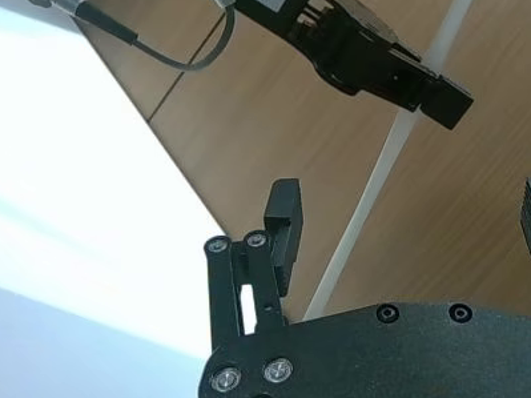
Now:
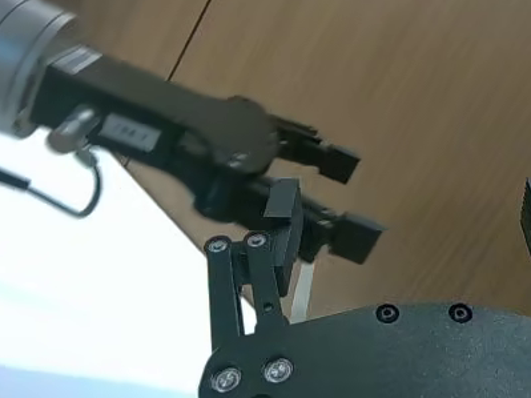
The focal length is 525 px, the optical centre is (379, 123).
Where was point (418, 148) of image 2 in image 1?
[445, 147]
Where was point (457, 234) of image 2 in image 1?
[472, 238]
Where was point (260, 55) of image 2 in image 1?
hidden
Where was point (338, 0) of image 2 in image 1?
out of view
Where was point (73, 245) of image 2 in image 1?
[96, 190]
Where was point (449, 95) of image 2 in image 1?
[484, 99]
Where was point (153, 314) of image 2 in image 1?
[165, 269]
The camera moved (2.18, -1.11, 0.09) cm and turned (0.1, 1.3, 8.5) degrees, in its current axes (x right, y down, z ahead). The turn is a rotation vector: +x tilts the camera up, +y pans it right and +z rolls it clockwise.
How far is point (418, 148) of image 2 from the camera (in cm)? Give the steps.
Same point in image 1: (445, 147)
Lens distortion: small
Corrected for the turn = (445, 147) rotated by (-0.1, -1.3, -8.5) degrees = (436, 139)
Disparity in x = 436 − 418 = 18 px
Pixels from centre = 436 − 379 = 57 px
Depth = (focal length × move right − pixels from centre × move ahead) ÷ disparity = (525 × 2.18 − 57 × 0.09) ÷ 18 = (1144.5 − 5.13) ÷ 18 = 1139.37 ÷ 18 = 63.3 cm
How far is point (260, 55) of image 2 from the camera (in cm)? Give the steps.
Same point in image 1: hidden, so can't triangulate
Depth by eye ≈ 86.0 cm
